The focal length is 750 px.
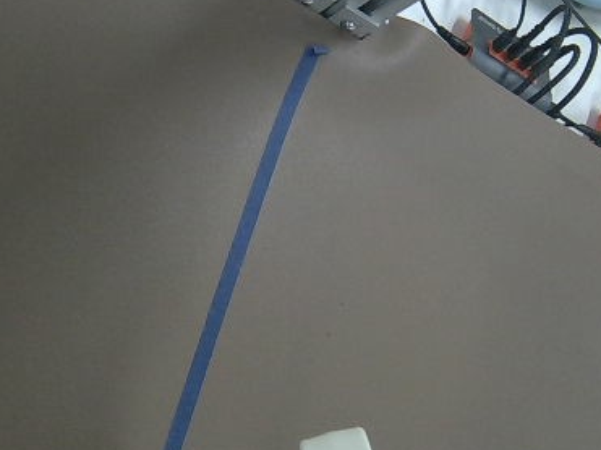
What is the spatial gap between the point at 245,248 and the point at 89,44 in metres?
0.14

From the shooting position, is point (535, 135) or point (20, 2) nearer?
point (20, 2)

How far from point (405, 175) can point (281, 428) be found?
0.18m

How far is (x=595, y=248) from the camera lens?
1.893 feet

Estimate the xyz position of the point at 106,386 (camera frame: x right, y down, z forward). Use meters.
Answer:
(-0.103, 0.086, 0.394)

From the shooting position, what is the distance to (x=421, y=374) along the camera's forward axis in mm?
490

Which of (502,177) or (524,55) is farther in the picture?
(524,55)

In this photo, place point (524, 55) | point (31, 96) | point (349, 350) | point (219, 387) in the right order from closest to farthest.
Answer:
point (31, 96), point (219, 387), point (349, 350), point (524, 55)

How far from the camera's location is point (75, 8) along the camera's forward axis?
0.41 meters

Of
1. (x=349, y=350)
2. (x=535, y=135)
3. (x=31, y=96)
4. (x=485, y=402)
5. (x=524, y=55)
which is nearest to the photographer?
(x=31, y=96)

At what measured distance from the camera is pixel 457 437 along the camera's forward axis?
49.8 cm

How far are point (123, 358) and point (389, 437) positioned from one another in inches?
7.08

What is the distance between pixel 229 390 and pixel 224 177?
0.12 meters

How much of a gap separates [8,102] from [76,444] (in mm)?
180

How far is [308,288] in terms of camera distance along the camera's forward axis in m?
0.46

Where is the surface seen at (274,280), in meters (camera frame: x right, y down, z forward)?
(-0.015, 0.033, 0.447)

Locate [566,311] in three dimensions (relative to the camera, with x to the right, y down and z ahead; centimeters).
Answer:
(19.5, 6.4, 55.6)

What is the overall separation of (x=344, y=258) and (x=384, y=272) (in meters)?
0.03

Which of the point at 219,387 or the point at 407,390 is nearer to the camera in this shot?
the point at 219,387

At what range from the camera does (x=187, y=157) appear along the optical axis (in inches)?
16.92

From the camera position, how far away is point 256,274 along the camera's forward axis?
0.44 metres

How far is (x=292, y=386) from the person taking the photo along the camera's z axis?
17.53 inches

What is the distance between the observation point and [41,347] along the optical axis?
0.38 m
